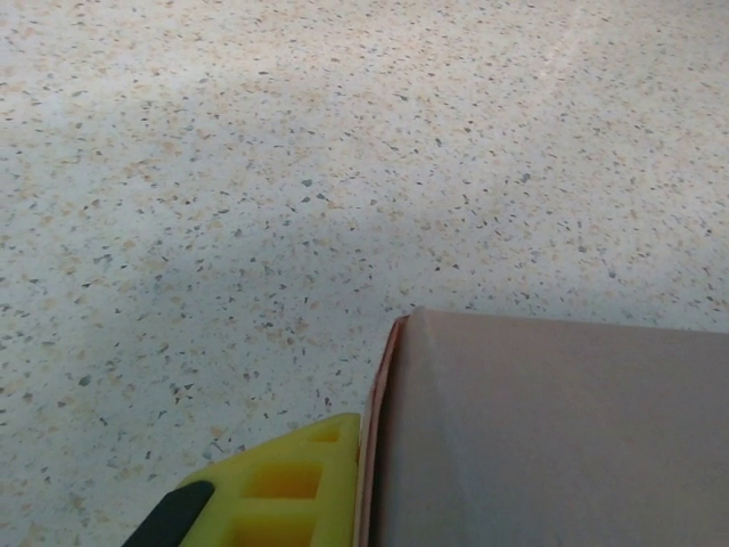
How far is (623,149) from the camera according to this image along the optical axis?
0.808 feet

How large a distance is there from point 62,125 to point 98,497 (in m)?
0.145

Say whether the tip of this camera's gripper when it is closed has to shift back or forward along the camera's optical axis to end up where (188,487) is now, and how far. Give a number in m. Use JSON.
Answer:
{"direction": "back", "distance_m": 0.031}

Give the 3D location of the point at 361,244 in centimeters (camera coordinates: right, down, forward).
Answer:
(-0.1, -1.2, 18.3)

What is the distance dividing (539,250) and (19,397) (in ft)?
0.661

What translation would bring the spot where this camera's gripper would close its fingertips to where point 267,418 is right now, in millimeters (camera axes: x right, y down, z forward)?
(-33, 13, 51)

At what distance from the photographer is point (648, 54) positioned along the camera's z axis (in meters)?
0.301

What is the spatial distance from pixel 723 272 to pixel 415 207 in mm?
159

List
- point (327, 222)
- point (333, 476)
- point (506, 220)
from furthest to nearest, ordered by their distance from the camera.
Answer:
point (506, 220)
point (327, 222)
point (333, 476)

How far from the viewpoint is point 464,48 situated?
10.26 inches

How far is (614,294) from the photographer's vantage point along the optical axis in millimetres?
197

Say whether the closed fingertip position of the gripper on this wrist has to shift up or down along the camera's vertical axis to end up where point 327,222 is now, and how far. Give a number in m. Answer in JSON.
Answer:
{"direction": "up", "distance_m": 0.055}

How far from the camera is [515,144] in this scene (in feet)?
0.756

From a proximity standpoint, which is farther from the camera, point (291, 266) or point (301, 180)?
point (301, 180)

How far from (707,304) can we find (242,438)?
8.41 inches

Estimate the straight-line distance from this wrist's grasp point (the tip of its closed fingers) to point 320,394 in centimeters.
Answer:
6.1

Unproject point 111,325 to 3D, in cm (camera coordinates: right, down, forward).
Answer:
(-8.5, 1.8, 14.8)

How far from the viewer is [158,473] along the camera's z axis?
131mm

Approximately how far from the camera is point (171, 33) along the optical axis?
21.8cm

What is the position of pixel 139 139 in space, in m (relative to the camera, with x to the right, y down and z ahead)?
(-0.095, -0.056, 0.185)

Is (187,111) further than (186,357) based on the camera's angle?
Yes

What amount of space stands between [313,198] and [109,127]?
0.091m

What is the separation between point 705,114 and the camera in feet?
0.917

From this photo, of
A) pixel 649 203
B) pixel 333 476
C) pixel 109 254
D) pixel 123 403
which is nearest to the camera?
pixel 333 476

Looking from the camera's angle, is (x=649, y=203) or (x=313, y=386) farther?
(x=649, y=203)

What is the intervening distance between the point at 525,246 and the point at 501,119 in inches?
3.17

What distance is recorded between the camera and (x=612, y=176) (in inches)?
9.22
